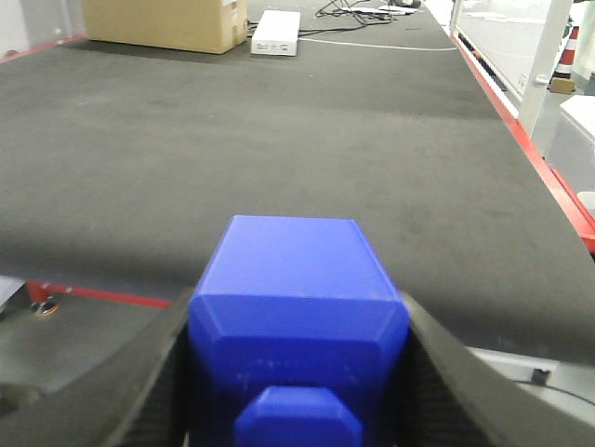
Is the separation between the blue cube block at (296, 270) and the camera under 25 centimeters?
yes
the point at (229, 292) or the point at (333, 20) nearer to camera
The point at (229, 292), by the look of it.
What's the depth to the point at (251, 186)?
Roughly 68.0 centimeters.
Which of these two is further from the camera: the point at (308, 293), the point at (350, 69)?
The point at (350, 69), it's more distant.
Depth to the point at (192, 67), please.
125.4 centimeters, roughly.
